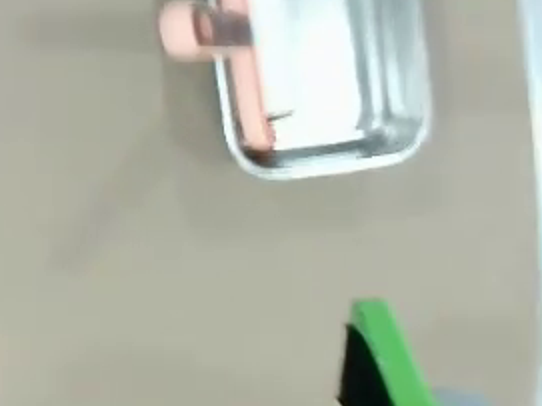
Tell me the distance from the viewpoint to point 457,75.
Answer: 50.1 centimetres
Tell me the distance from the viewpoint to point 191,161.
Answer: 46.5 centimetres
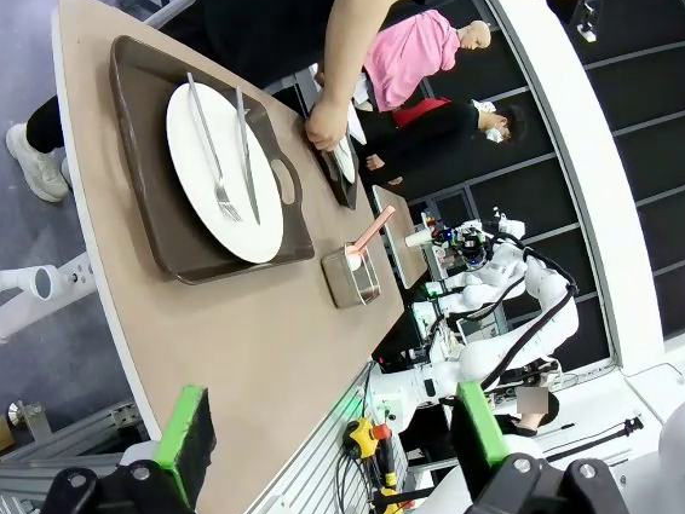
Tell me the distance from the viewpoint to point 41,171.
Answer: 110.4 centimetres
Tell me the distance from the viewpoint to point 225,311.
Answer: 48.2 centimetres
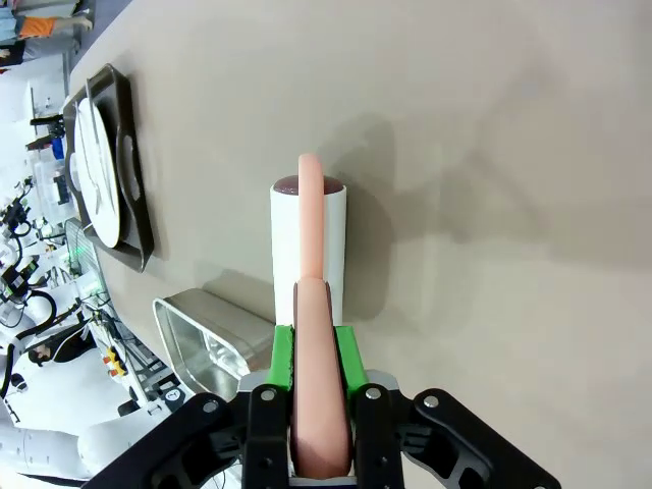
Tell me the distance from the viewpoint to point 379,47.
Answer: 17.9 centimetres
Tell me the distance from the viewpoint to point 580,292.
Answer: 15.2 centimetres
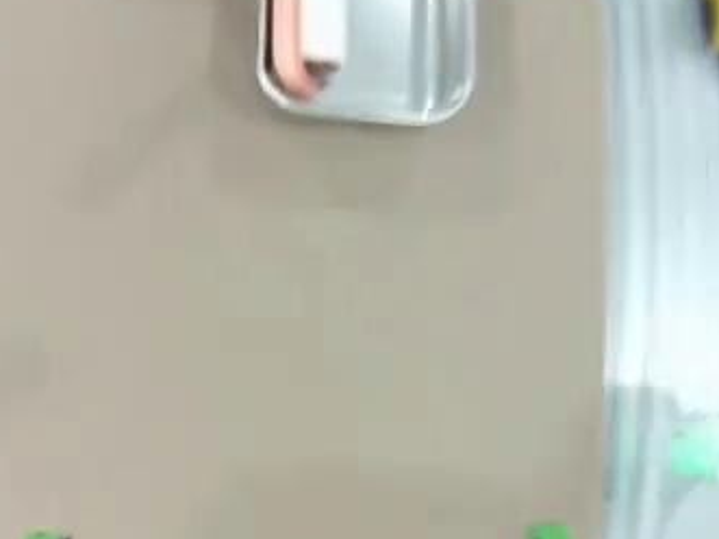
Tell me the distance from the viewpoint to point 670,268.
Answer: 68.8 centimetres
Tell me the distance from the viewpoint to point 639,414.
Answer: 67.6 centimetres
